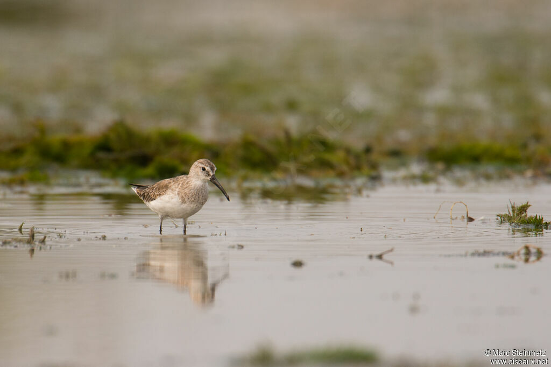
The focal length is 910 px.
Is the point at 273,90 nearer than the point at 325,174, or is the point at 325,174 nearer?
the point at 325,174

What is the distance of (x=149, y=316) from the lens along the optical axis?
7457 mm

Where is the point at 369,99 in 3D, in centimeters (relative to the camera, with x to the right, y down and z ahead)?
(516, -460, 5009)

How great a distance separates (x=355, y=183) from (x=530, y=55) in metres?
42.9

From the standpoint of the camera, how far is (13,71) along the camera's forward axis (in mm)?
59188

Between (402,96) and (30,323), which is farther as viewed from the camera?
(402,96)

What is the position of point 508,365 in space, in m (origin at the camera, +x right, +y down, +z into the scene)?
(1.58, 1.24, 6.18)

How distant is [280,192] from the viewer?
1986 cm

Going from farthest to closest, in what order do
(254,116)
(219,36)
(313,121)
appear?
1. (219,36)
2. (254,116)
3. (313,121)

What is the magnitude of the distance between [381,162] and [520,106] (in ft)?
74.3

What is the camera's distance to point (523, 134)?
113 ft

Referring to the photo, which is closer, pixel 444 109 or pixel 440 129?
pixel 440 129

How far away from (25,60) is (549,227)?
5580 centimetres

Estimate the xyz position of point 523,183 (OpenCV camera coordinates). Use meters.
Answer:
(5.91, -0.01, 21.75)

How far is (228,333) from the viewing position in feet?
22.9

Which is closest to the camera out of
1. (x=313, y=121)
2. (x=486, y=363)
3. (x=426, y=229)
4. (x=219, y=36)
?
(x=486, y=363)

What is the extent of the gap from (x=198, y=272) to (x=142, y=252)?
155 cm

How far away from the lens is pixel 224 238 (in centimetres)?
1224

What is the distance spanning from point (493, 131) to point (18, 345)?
33272 millimetres

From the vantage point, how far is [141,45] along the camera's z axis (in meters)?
68.0

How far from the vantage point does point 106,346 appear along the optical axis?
21.6 ft

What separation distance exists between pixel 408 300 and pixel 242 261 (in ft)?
8.61

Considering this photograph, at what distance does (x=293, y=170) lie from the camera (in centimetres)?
2172
